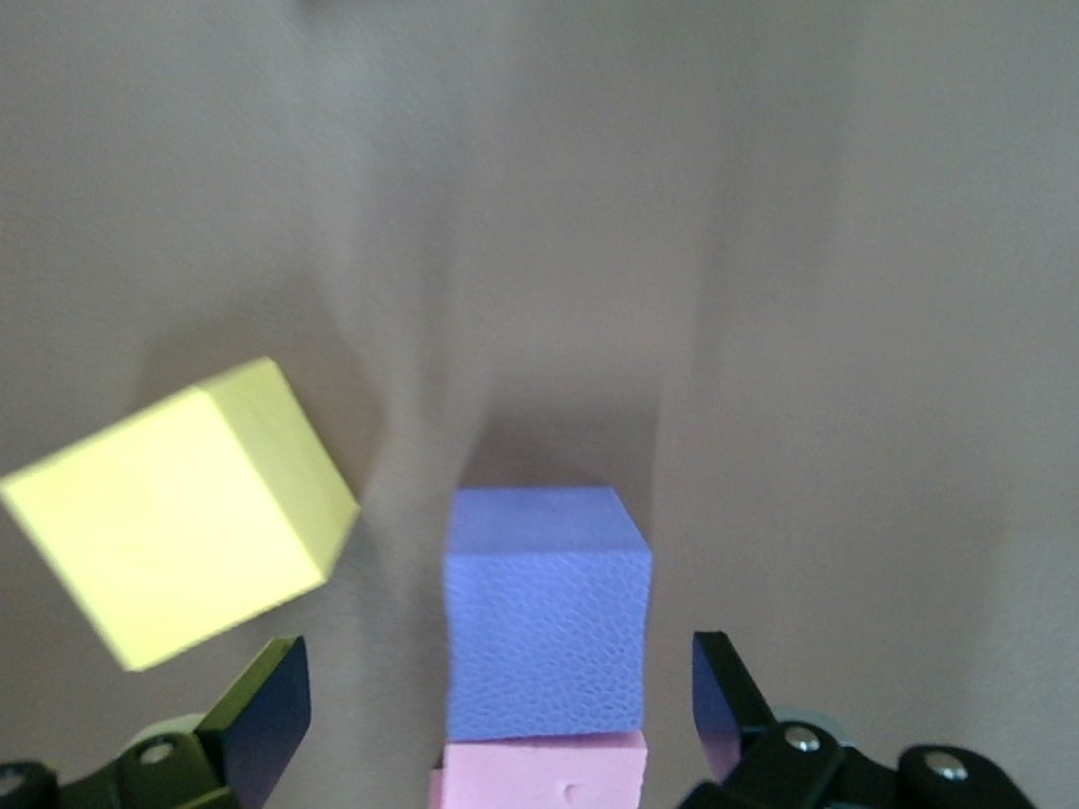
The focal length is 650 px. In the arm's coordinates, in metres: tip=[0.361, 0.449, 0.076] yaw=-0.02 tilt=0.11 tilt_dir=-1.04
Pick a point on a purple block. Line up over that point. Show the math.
Purple block: at (547, 610)
Where the gripper would land: (499, 599)
Offset right in the picture ~ 0.013 m
Offset up in the picture ~ -0.005 m
Picture right, in the arm's axes = (cos(yaw), sin(yaw)) = (cos(-0.02), sin(-0.02)) = (1.000, -0.020)
Picture up, in the arm's axes = (-sin(yaw), cos(yaw)) = (0.020, 1.000)
Move = offset right * picture right + offset up * picture up = 0.013 * (1.000, -0.020) + (-0.005) * (0.020, 1.000) = (0.013, -0.005) m
Goal = tip + move = (0.361, 0.449) + (0.013, -0.005) = (0.374, 0.444) m
Distance to move = sqrt(0.013**2 + (-0.005)**2) = 0.014 m
Lined up already (within 0.02 m)? 0.014 < 0.02, so yes
